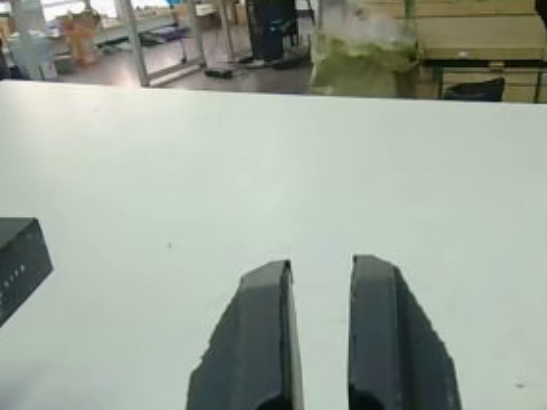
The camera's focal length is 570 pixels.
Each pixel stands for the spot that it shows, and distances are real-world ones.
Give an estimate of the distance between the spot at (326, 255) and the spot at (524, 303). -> 11.9 cm.
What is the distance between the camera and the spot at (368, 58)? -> 242.7 cm.
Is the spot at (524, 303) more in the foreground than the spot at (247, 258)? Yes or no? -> Yes.
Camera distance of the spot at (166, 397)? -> 24.0 cm.
